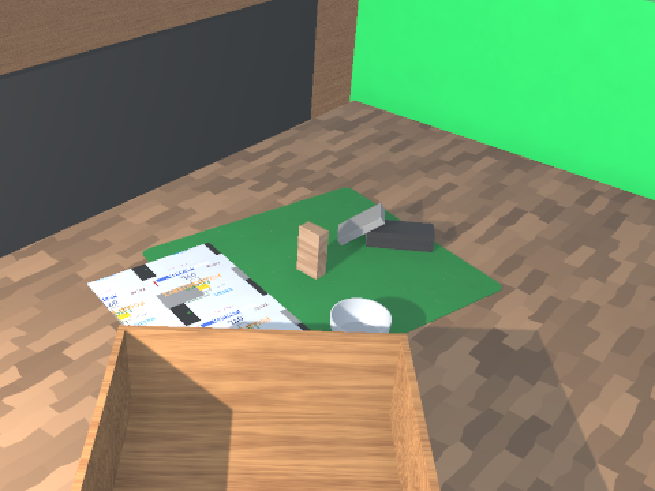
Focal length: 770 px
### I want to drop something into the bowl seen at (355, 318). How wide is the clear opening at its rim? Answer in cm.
7.8

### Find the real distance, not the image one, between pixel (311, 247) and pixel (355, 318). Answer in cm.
13.6

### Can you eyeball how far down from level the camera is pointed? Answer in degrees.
32

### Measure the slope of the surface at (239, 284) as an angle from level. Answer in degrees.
0

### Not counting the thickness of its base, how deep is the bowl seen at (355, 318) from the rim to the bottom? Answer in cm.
3.2

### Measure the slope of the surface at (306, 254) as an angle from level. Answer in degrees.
90

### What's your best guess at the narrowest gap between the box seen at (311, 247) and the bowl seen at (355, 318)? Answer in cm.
10.8

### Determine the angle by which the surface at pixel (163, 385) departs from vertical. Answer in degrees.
0

